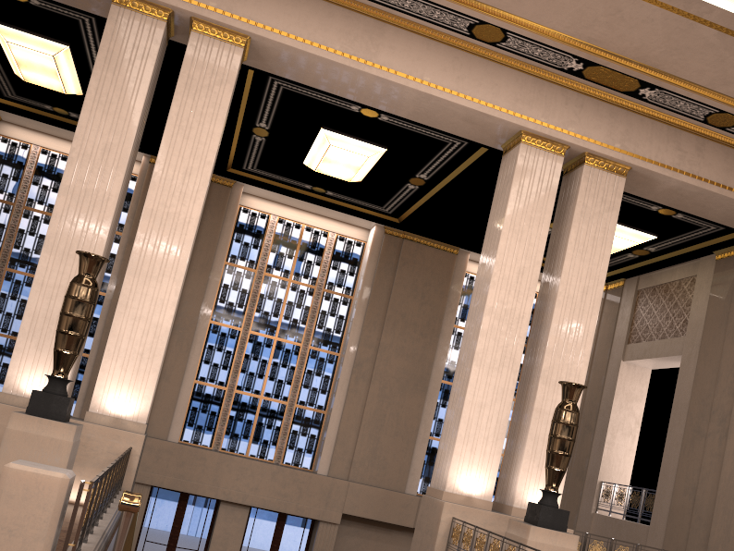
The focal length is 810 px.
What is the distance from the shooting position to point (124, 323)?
10.3m

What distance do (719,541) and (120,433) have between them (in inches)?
358

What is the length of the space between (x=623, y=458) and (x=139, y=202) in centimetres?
1143

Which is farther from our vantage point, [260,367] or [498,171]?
[260,367]

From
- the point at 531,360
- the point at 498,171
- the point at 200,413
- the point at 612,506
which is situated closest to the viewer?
the point at 531,360

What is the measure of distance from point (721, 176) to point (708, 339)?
331 cm

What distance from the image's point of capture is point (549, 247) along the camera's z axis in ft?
41.1

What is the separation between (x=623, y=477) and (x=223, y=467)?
835cm

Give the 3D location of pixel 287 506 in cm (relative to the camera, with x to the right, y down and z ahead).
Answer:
(-165, 478, 1654)

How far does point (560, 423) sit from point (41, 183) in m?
12.5

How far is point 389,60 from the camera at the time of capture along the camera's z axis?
37.7 ft

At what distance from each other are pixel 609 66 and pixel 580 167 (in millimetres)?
1506

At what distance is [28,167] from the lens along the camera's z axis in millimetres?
17445

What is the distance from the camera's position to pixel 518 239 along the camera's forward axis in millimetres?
11714

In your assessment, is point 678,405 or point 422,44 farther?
point 678,405

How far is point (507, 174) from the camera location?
12.1 meters

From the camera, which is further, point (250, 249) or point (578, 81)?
point (250, 249)

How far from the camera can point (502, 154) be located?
13.0 meters

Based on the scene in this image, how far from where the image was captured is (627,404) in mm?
16949

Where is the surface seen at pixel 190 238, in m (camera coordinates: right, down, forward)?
(-2.26, -0.46, 10.65)

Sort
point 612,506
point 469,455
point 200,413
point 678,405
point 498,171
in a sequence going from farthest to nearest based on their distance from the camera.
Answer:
point 200,413, point 612,506, point 678,405, point 498,171, point 469,455

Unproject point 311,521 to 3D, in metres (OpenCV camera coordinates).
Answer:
(-1.21, 5.31, 17.17)

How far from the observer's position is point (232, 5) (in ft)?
36.4
